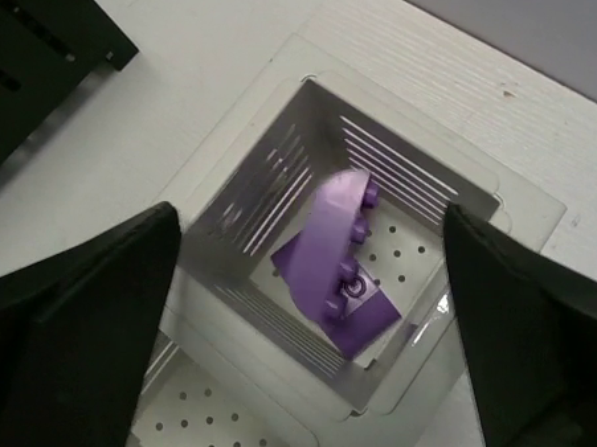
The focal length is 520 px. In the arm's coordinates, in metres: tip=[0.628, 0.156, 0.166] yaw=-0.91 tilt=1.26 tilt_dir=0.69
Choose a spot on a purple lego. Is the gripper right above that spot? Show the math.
Purple lego: at (324, 242)
Going straight down, the gripper lands at: (331, 257)
Offset right in the picture ≈ -0.003 m
Offset up in the picture ≈ 0.006 m
Picture right, in the arm's axes = (cos(yaw), sin(yaw)) = (cos(-0.91), sin(-0.91)) = (0.614, -0.790)
Picture up, in the arm's axes = (-sin(yaw), cos(yaw)) = (0.790, 0.614)
Move = offset right · picture right + offset up · picture up = -0.003 · (0.614, -0.790) + 0.006 · (0.790, 0.614) = (0.003, 0.006) m
New position = tip + move = (0.628, 0.156) + (0.003, 0.006) = (0.631, 0.162) m
Distance to move = √(0.003² + 0.006²) = 0.007 m
Lined up (within 0.02 m)? 0.007 < 0.02, so yes
